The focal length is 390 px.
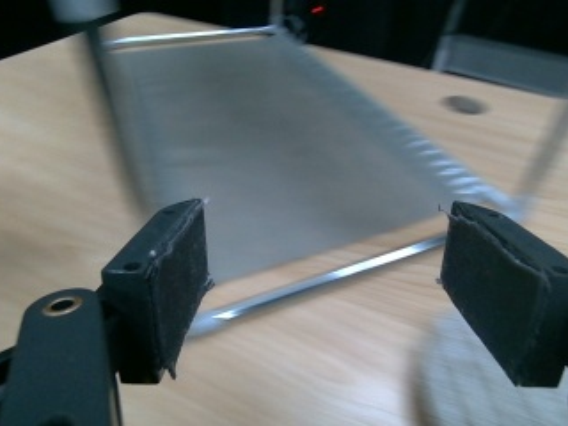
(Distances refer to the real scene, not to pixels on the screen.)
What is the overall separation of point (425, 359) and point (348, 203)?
0.134 metres

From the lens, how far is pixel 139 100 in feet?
1.388

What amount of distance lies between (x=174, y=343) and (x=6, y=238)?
248 millimetres

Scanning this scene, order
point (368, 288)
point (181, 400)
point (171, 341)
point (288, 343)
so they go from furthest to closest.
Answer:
1. point (368, 288)
2. point (288, 343)
3. point (181, 400)
4. point (171, 341)

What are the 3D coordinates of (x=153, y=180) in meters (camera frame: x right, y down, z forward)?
(-0.107, -0.027, 0.320)

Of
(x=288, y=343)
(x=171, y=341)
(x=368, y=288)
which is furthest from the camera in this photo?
(x=368, y=288)

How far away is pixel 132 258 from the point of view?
74 mm

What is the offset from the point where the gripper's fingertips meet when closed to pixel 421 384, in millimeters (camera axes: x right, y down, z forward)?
(60, 83, 87)

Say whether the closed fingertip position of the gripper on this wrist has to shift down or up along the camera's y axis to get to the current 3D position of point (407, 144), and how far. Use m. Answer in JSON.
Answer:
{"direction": "up", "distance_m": 0.074}

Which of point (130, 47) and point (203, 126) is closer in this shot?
point (203, 126)

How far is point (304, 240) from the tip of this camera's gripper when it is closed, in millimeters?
163

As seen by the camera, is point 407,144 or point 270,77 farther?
point 270,77

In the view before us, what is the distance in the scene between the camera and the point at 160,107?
0.414m

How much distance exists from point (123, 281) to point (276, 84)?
0.436m

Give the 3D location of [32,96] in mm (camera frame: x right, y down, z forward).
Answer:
(-270, -125, 419)

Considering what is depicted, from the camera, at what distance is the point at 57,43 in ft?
1.767

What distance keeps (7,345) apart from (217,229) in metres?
0.136

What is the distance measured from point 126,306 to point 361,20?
5.685 ft

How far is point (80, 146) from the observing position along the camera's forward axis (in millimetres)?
353

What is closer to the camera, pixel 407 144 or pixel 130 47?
pixel 407 144

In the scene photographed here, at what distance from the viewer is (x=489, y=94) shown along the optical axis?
47.5 cm

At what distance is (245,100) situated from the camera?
0.435 m

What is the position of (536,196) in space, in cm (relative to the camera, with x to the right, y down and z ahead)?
(21.7, -1.5, 32.3)

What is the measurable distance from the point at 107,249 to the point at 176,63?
33.0cm

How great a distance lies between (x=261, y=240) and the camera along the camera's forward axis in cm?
27.3

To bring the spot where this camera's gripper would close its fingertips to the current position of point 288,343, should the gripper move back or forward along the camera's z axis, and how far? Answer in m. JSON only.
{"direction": "forward", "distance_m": 0.102}

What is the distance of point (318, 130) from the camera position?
39.2cm
